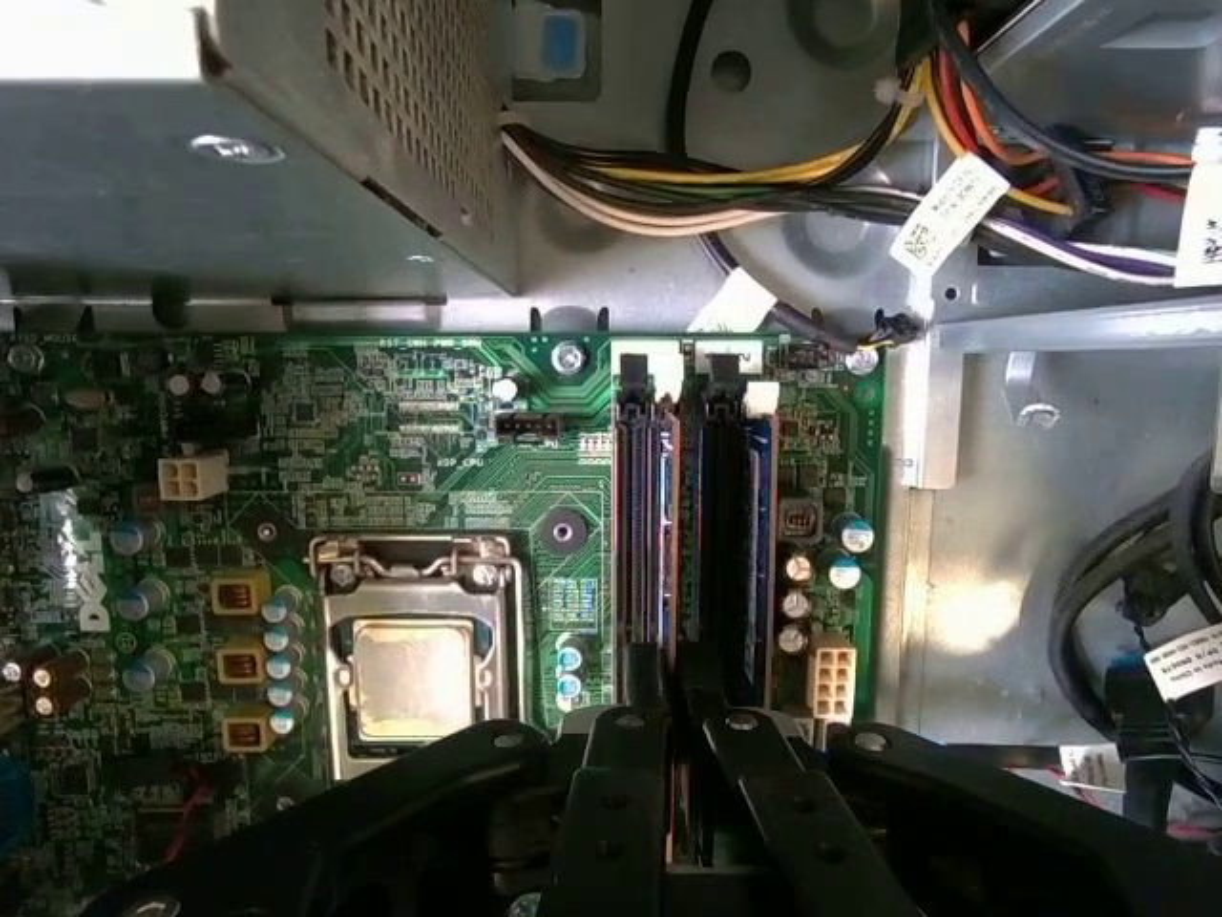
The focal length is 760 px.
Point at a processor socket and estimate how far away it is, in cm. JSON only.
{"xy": [422, 610], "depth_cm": 18.9}
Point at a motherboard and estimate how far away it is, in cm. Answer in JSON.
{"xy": [298, 554], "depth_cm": 19.1}
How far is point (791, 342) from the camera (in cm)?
18.5
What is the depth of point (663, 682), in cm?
14.6
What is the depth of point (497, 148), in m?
0.157
